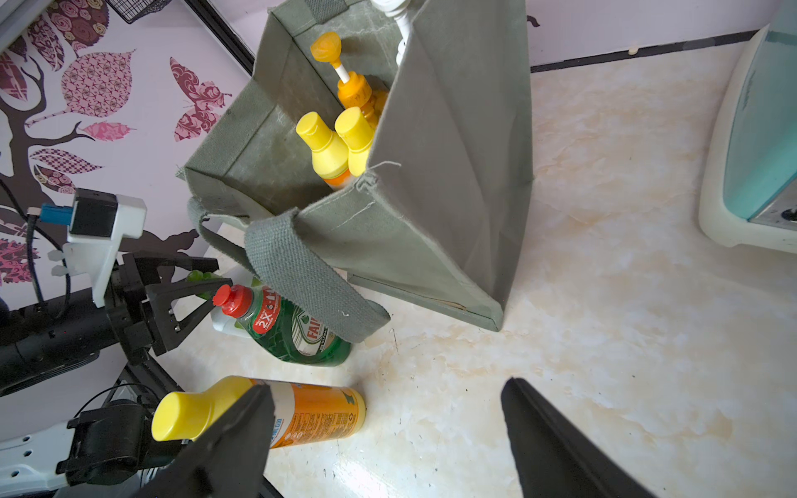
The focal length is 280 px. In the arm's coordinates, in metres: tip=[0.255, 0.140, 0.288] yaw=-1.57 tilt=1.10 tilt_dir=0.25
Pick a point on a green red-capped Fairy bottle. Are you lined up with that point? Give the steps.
Green red-capped Fairy bottle: pixel (292, 331)
Going straight down, the gripper lands at: (497, 425)
Gap right in the picture ~ -0.203 m
Gap up in the picture ~ 0.085 m
Picture right, in the arm's axes = (cos(yaw), sin(yaw)) = (cos(-1.57), sin(-1.57)) = (0.001, -1.000)
Picture up, in the arm's axes = (-sin(yaw), cos(yaw)) = (1.000, 0.001)
Move = gap right * picture right + gap up * picture up = -0.203 * (0.001, -1.000) + 0.085 * (1.000, 0.001) = (0.085, 0.203) m
Goal = tip + move = (0.255, 0.140) + (0.085, 0.203) = (0.340, 0.343) m
Length of the move = sqrt(0.085**2 + 0.203**2) = 0.220 m
Lined up (within 0.02 m)? 0.220 >= 0.02, so no
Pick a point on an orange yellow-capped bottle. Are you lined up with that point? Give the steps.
Orange yellow-capped bottle: pixel (301, 414)
Going straight down, the gripper lands at: (497, 425)
Gap right in the picture ~ -0.163 m
Gap up in the picture ~ 0.004 m
Picture right, in the arm's axes = (cos(yaw), sin(yaw)) = (cos(-1.57), sin(-1.57)) = (0.001, -1.000)
Picture up, in the arm's axes = (-sin(yaw), cos(yaw)) = (1.000, 0.001)
Move = gap right * picture right + gap up * picture up = -0.163 * (0.001, -1.000) + 0.004 * (1.000, 0.001) = (0.004, 0.163) m
Goal = tip + move = (0.255, 0.140) + (0.004, 0.163) = (0.259, 0.303) m
Length of the move = sqrt(0.004**2 + 0.163**2) = 0.163 m
Lined up (within 0.02 m)? 0.163 >= 0.02, so no
